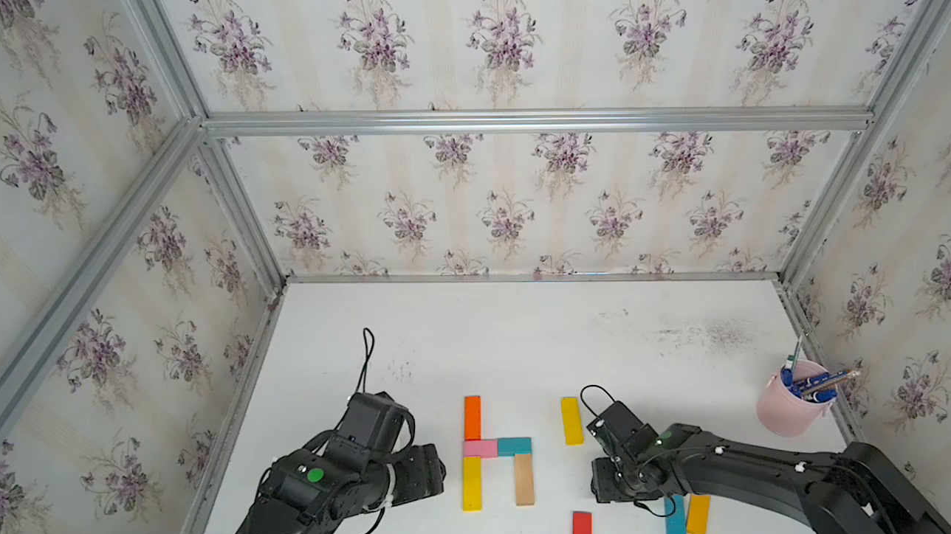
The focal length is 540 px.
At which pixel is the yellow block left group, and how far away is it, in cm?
(472, 467), 93.3 cm
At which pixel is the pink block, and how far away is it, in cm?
(471, 446), 96.8 cm
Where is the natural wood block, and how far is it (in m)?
(525, 470), 0.925 m
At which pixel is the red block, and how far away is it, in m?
(581, 521), 0.869 m
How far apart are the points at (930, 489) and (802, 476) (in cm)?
57.5
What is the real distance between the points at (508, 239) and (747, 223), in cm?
52.3
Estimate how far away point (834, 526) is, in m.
0.46
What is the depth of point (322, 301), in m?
1.23
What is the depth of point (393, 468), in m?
0.66
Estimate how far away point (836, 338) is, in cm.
112.6
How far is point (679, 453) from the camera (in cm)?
63.5
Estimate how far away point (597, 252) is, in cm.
123.1
